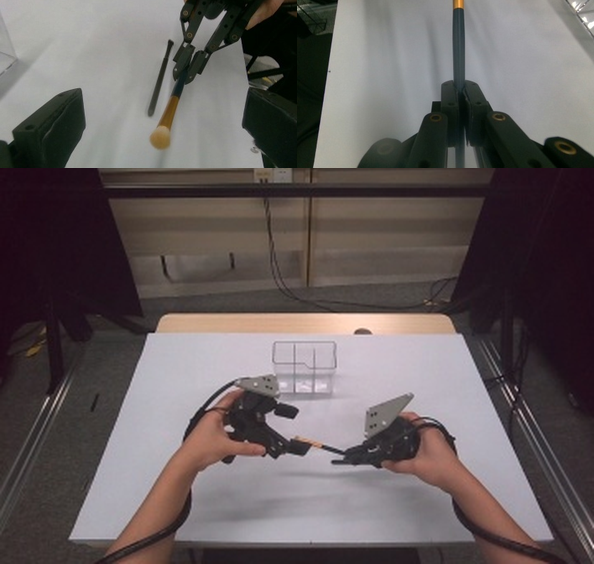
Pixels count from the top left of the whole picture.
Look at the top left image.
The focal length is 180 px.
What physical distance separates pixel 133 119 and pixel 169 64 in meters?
0.114

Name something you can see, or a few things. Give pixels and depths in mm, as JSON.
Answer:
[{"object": "makeup brush", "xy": [169, 111], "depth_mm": 121}]

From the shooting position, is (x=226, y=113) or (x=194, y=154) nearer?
(x=194, y=154)

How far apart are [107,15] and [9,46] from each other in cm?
16.4

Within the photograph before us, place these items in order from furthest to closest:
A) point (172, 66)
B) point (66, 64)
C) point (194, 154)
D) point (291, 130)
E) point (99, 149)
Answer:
point (172, 66)
point (66, 64)
point (194, 154)
point (99, 149)
point (291, 130)

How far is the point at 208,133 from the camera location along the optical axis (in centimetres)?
22.0

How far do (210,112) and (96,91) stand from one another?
148 millimetres

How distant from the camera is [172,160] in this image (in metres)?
0.187

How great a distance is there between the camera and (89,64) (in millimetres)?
234

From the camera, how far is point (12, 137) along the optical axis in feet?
0.520

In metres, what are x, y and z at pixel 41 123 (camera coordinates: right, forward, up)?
(-0.037, 0.061, -0.013)

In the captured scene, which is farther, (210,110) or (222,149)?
(210,110)

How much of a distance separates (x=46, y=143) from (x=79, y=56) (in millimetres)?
194

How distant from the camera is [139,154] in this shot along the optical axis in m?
0.182

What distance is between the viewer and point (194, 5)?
180 mm

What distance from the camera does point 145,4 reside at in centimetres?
37.1

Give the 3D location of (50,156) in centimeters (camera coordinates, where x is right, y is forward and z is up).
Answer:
(-3.4, 6.2, -2.5)

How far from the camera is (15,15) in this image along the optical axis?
0.252 meters
